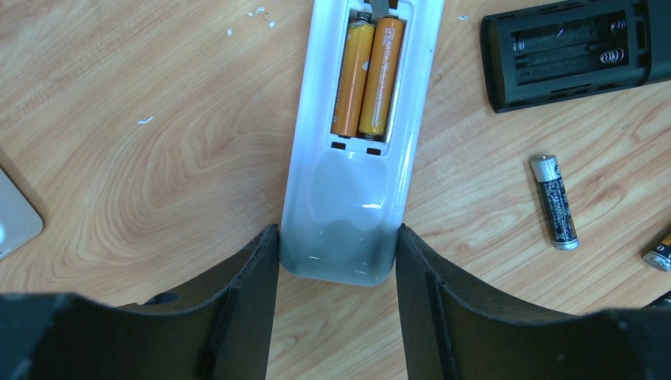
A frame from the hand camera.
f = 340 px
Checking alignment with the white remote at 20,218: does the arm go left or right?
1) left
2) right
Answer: 1
